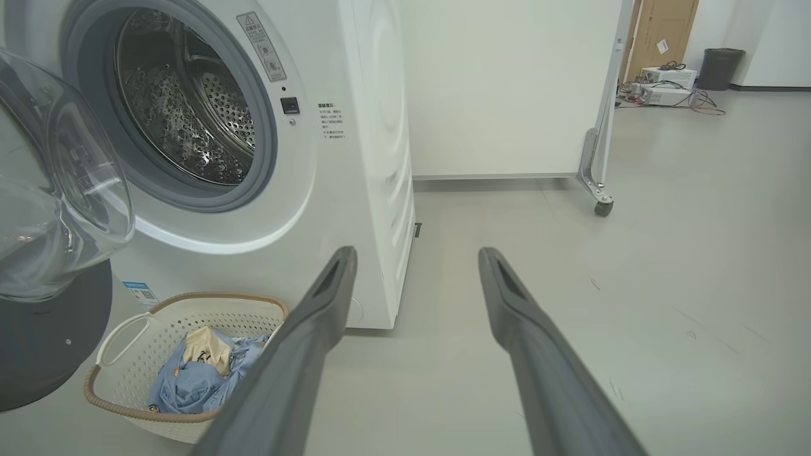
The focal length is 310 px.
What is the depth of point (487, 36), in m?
0.833
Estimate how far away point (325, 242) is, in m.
0.487
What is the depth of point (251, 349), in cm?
49.7
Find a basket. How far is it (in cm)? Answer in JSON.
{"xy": [246, 315], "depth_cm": 56.7}
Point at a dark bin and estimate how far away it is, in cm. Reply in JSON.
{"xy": [722, 59], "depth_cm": 200.1}
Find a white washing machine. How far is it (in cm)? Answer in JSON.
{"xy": [243, 90], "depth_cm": 39.4}
